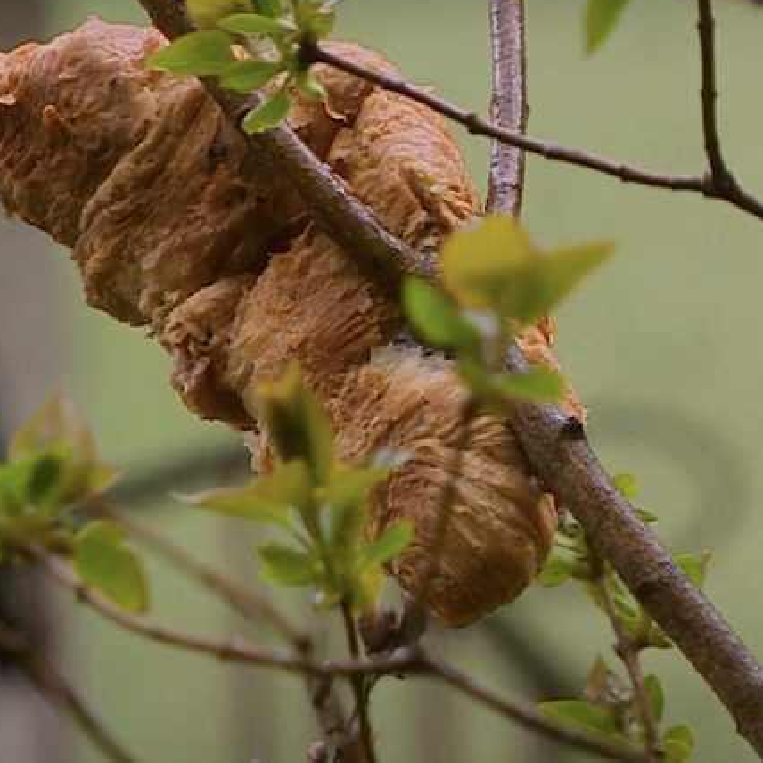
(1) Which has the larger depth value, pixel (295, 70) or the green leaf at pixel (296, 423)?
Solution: pixel (295, 70)
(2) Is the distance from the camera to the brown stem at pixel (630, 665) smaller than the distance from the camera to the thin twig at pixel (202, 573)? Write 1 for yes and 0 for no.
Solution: 0
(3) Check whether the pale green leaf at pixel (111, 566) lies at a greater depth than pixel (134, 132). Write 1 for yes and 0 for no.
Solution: 0
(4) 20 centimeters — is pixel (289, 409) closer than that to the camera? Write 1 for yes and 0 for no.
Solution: 0
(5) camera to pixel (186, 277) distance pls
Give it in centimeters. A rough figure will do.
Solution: 55 centimeters
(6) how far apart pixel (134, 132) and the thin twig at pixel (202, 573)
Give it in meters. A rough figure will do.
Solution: 0.17 meters
